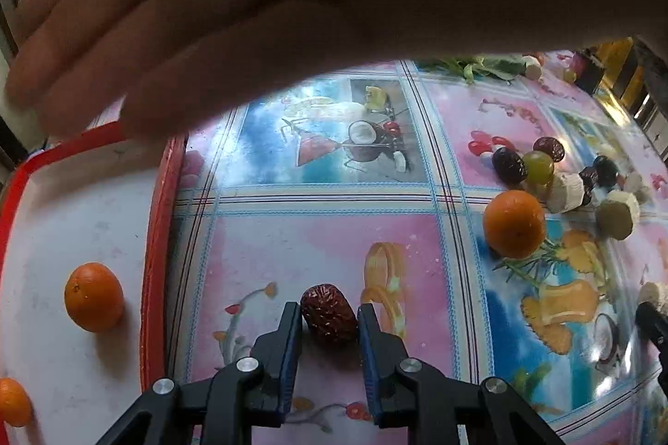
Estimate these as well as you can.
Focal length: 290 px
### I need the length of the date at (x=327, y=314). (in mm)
About 27 millimetres, I think.

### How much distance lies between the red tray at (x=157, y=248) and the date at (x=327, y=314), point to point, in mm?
About 79 millimetres, straight-line.

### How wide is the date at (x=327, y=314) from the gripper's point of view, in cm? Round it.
My estimate is 2 centimetres.

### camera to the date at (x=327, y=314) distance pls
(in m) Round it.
It's about 0.11 metres away.

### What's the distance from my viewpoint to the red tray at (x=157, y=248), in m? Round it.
I'd estimate 0.11 metres.

